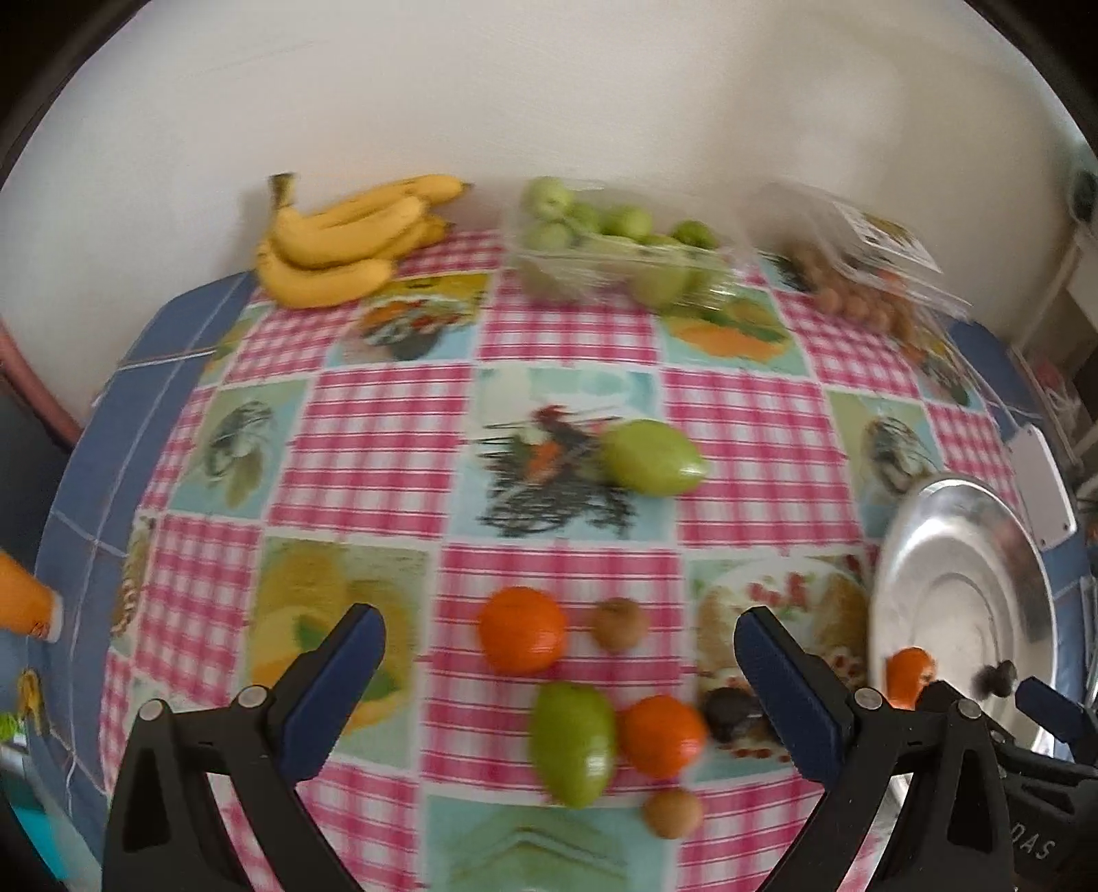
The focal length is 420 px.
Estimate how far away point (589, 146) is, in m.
0.299
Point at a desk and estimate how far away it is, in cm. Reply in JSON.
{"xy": [385, 426], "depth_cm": 25.4}
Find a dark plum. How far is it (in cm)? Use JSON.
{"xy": [729, 714], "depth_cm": 15.4}
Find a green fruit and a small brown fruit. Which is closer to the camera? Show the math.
Green fruit: at (574, 743), depth ≈ 14.0 cm
Small brown fruit: at (620, 623), depth ≈ 17.4 cm
Compare the depths: 14.0 < 17.4
Closer: green fruit
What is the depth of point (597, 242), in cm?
26.0
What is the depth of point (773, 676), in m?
0.083
